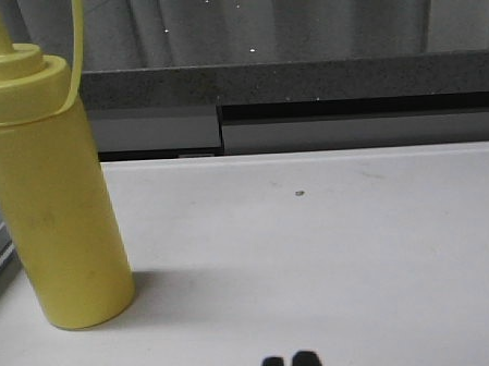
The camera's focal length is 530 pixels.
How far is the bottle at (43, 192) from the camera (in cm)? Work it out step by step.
True size ≈ 17.4 cm
Edges: (16, 44), (68, 329)
Size in the image = √((68 − 16)² + (329 − 44)²) = 290 px
Distance = focal length × true size ÷ size in the image = 530 × 17.4 ÷ 290 = 31.8 cm
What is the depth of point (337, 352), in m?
0.327
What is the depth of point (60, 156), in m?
0.290
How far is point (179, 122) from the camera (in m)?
0.564
